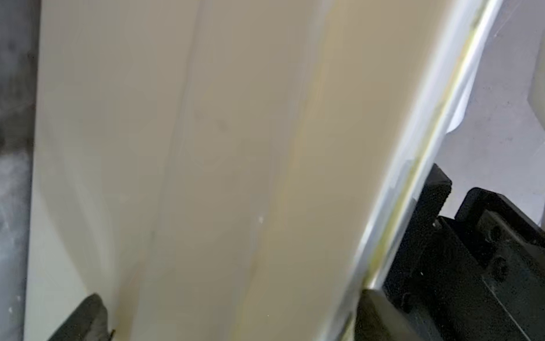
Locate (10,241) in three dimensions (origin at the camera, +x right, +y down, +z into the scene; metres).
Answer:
(-0.080, 0.020, 0.116)

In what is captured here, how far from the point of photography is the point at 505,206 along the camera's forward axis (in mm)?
177

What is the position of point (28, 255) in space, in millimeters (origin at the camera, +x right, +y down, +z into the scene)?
(-79, 25, 124)

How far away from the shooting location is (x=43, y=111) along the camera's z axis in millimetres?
99

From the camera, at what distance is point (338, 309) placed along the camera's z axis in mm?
84

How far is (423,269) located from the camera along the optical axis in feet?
0.65

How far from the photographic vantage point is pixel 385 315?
94mm

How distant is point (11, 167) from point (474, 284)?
16.9 cm

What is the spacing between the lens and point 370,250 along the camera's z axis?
0.08 meters

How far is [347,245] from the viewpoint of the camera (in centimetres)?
7.6

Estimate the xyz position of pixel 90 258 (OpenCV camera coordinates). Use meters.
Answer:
(-0.048, 0.021, 0.103)

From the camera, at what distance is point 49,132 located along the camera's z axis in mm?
100

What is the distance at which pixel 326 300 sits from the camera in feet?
0.27
